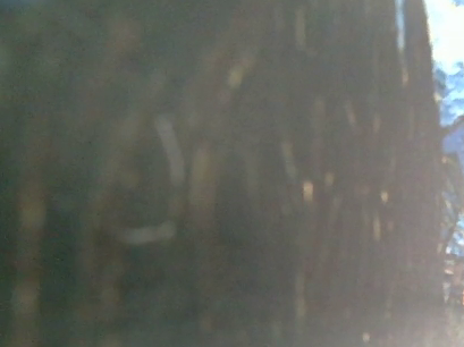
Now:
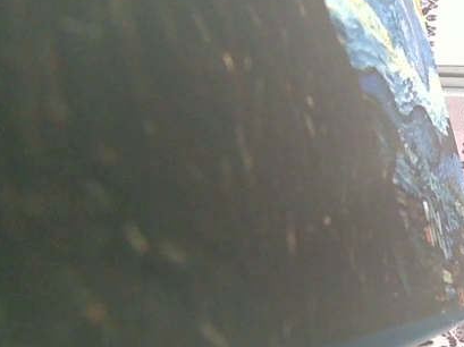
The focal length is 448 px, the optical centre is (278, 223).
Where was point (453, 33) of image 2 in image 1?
out of view
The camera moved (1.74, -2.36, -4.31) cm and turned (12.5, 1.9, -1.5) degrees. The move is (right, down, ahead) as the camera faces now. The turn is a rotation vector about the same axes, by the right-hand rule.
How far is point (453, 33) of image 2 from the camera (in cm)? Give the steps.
Same point in image 1: out of view, so can't triangulate
Estimated depth ~ 67.5 cm
